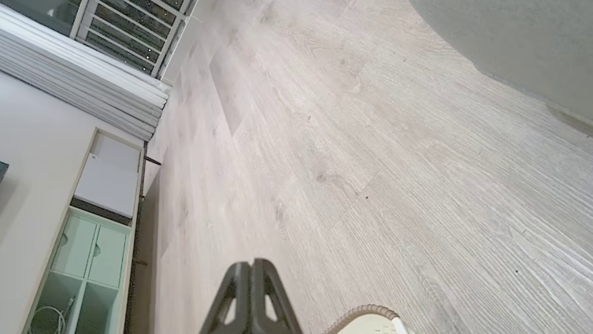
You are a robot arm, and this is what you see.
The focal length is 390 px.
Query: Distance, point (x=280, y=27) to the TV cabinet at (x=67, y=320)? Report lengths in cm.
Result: 153.3 cm.
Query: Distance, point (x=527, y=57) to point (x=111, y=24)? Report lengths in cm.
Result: 435.7 cm.
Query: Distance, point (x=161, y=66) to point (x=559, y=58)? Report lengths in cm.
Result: 431.2 cm.
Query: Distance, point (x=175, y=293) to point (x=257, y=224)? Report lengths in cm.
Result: 63.6 cm.
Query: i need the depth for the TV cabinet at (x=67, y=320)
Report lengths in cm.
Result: 146.3 cm.
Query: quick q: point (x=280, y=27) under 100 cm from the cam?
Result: No.
